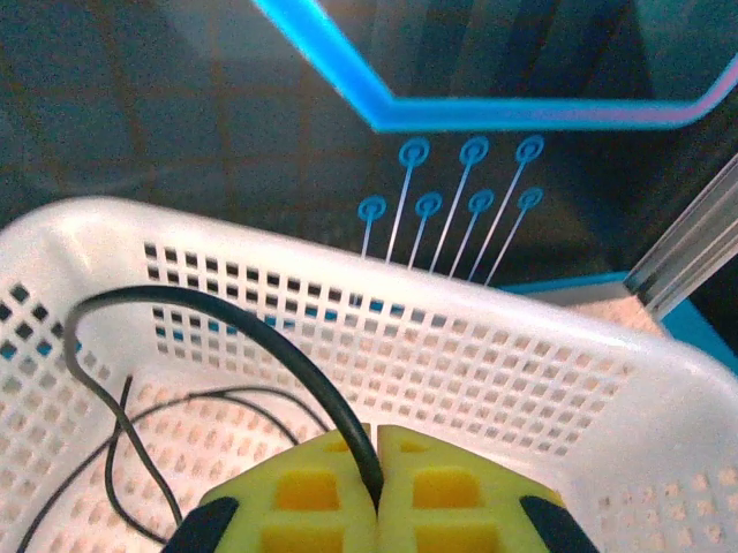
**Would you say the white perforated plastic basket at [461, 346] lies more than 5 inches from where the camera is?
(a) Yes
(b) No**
a

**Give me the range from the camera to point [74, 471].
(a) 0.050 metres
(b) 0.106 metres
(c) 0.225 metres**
c

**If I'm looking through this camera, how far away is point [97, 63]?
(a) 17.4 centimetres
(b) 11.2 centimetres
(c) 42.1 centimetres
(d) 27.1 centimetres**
a

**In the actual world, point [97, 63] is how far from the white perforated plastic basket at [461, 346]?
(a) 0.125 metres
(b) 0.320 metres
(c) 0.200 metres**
c

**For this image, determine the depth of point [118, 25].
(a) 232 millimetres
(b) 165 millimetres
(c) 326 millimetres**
b

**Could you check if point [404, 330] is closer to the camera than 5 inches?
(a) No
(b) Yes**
a

